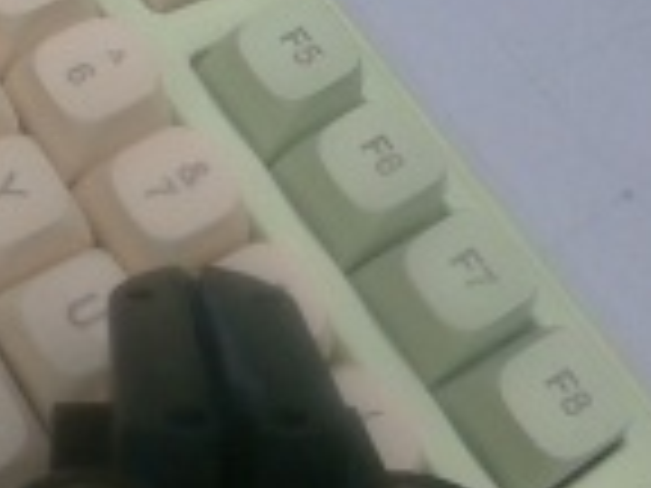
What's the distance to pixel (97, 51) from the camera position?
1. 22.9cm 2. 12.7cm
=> 2
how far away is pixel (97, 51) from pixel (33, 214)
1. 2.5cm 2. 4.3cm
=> 1
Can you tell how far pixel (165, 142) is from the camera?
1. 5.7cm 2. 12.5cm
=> 2
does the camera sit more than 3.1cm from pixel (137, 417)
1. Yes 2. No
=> 1
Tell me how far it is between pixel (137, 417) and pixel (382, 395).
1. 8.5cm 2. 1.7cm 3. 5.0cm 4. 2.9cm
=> 3
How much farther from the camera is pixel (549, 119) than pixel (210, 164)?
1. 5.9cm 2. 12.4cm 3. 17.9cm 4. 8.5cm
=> 4
